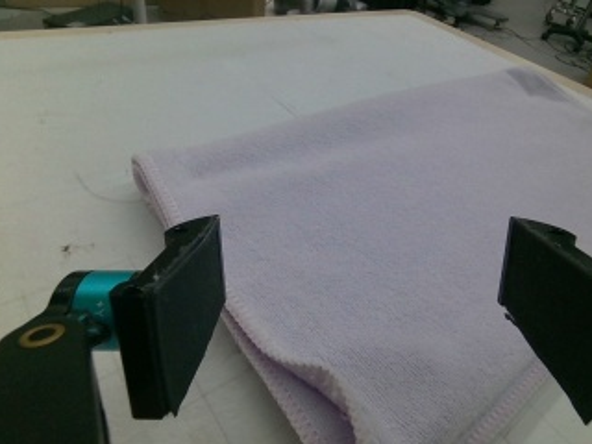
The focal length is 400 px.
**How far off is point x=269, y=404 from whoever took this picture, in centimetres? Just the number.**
13.9

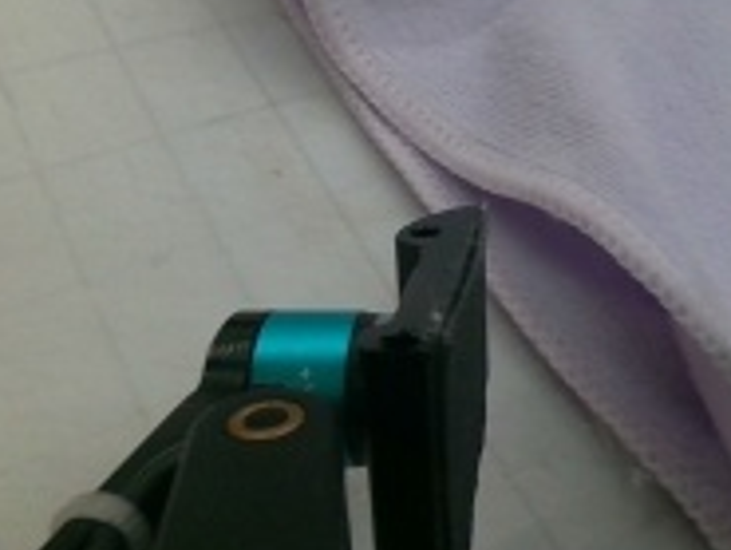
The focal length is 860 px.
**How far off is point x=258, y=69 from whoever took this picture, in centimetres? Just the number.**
16.7

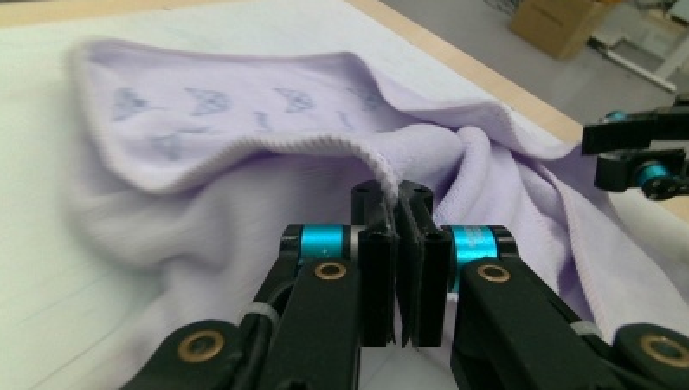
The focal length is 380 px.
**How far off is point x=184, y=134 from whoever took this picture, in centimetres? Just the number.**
21.4

